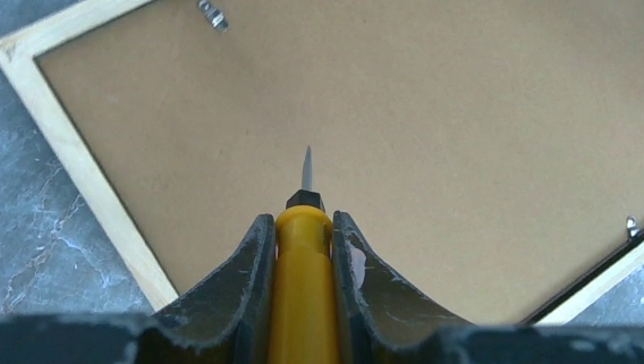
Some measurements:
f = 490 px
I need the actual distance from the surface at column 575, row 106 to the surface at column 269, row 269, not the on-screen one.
approx 335 mm
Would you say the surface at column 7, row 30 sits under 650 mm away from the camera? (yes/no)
yes
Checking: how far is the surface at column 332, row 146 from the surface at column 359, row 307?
About 237 mm, straight-line.
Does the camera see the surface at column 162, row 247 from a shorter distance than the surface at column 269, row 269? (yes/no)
no
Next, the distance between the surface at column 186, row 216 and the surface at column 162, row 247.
roughly 23 mm
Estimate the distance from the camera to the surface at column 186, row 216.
Somewhere near 296 mm.
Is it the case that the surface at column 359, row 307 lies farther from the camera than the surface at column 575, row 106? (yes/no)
no
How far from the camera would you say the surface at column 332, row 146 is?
Its depth is about 312 mm.
